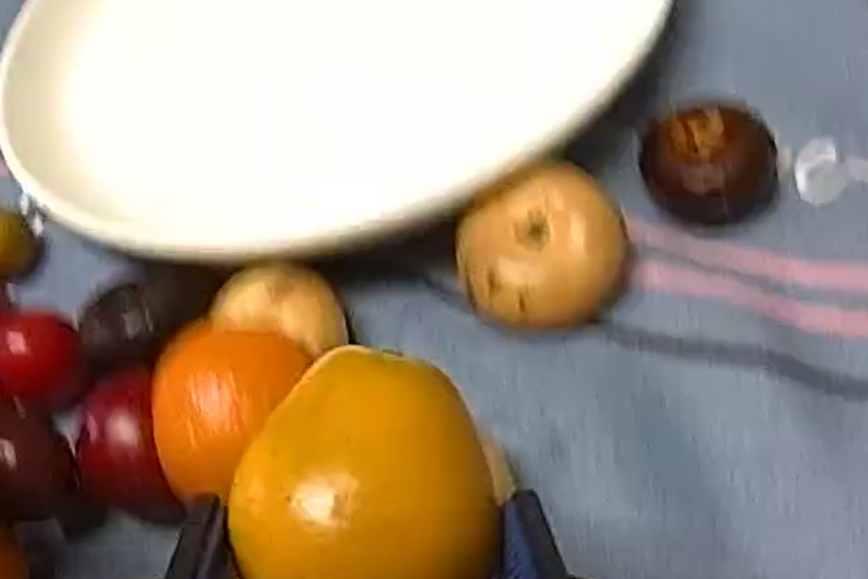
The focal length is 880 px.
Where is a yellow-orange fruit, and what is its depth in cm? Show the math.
Pixel: (363, 520)
Opposite edges: (230, 489), (501, 519)
Span in the image = √((501 − 230)² + (519 − 489)²) = 273 px
Actual span ≈ 3.6 cm
Distance = focal length × actual span ÷ span in the image = 880 × 3.6 ÷ 273 = 11.6 cm
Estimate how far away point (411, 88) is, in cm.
29.4
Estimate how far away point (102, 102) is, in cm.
32.8
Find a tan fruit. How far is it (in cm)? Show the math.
Pixel: (542, 247)
Opposite edges: (454, 247), (629, 247)
Span in the image = 629 − 454 = 175 px
Actual span ≈ 4.6 cm
Distance = focal length × actual span ÷ span in the image = 880 × 4.6 ÷ 175 = 23.1 cm
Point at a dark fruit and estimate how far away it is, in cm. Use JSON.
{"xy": [706, 161], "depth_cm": 23.4}
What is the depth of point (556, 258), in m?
0.222
